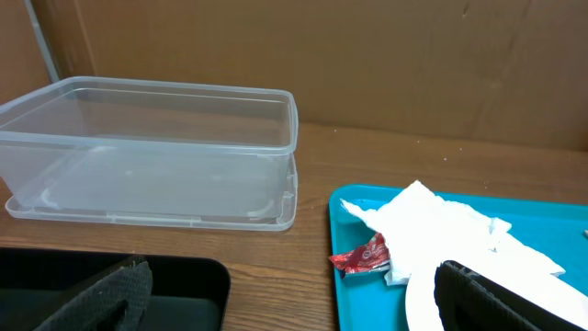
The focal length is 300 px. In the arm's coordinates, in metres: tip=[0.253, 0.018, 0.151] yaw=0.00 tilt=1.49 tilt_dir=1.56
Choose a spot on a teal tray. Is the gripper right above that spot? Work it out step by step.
Teal tray: pixel (549, 224)
Spot straight below the gripper: below the picture
Offset right in the picture ≈ 0.350 m
Offset up in the picture ≈ 0.229 m
Picture right, in the arm's axes = (cos(yaw), sin(yaw)) = (cos(0.00), sin(0.00)) = (1.000, 0.000)
Picture up, in the arm's axes = (-sin(yaw), cos(yaw)) = (0.000, 1.000)
Move = offset right × picture right + offset up × picture up = 0.350 × (1.000, 0.000) + 0.229 × (0.000, 1.000) = (0.350, 0.229) m
New position = tip + move = (0.253, 0.018) + (0.350, 0.229) = (0.603, 0.247) m
Distance to move = √(0.350² + 0.229²) = 0.418 m
Lined up (within 0.02 m)? 0.418 ≥ 0.02, so no
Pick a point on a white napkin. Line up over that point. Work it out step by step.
White napkin: pixel (432, 228)
Spot straight below the gripper: below the picture
Offset right in the picture ≈ 0.168 m
Offset up in the picture ≈ 0.186 m
Picture right, in the arm's axes = (cos(yaw), sin(yaw)) = (cos(0.00), sin(0.00)) = (1.000, 0.000)
Picture up, in the arm's axes = (-sin(yaw), cos(yaw)) = (0.000, 1.000)
Move = offset right × picture right + offset up × picture up = 0.168 × (1.000, 0.000) + 0.186 × (0.000, 1.000) = (0.168, 0.186) m
New position = tip + move = (0.253, 0.018) + (0.168, 0.186) = (0.421, 0.204) m
Distance to move = √(0.168² + 0.186²) = 0.251 m
Lined up before the move (within 0.02 m)? 0.251 ≥ 0.02, so no
